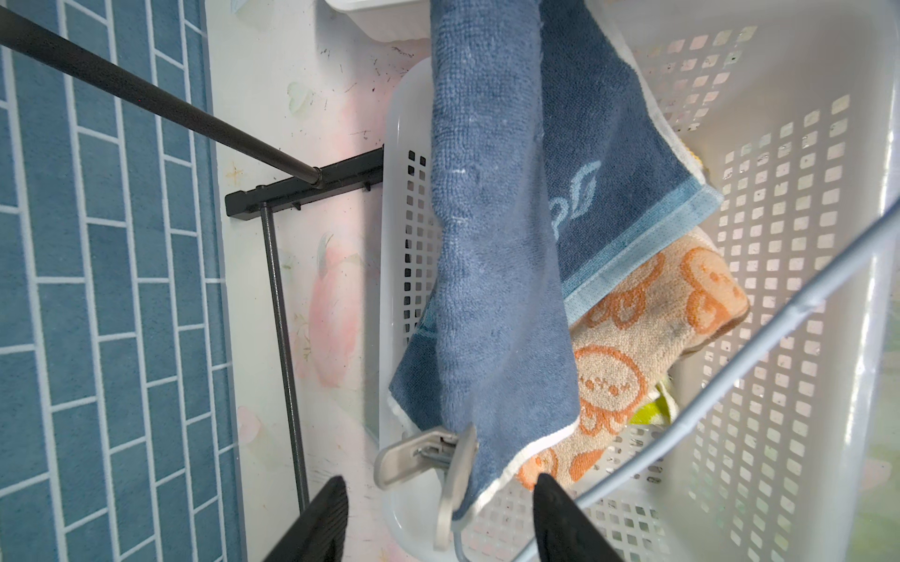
**Please report the distance between the lens and the blue towel at (x=488, y=242). Round it.**
0.11 m from the camera.

**need to line up on the blue towel at (x=488, y=242), how much each way
Round it.**
It needs 0.02 m to the right and 0.05 m up.

